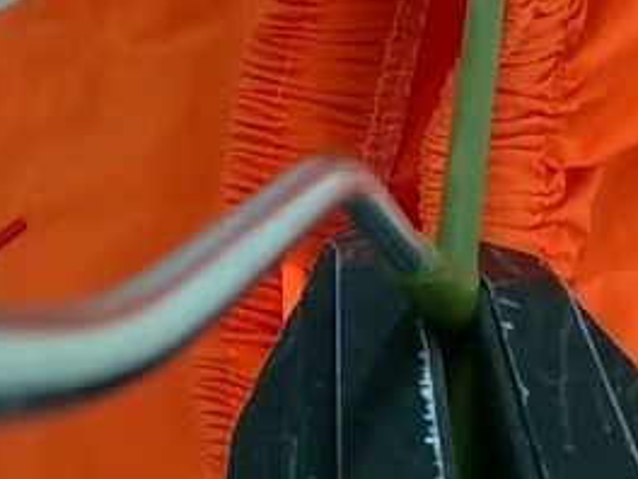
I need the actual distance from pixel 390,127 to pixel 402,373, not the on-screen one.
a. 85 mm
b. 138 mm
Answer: a
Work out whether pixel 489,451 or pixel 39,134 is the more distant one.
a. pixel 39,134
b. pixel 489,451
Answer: a
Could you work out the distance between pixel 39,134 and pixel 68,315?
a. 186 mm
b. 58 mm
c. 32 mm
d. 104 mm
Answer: a
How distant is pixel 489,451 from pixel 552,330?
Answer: 10 mm
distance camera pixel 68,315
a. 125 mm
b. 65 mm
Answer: b
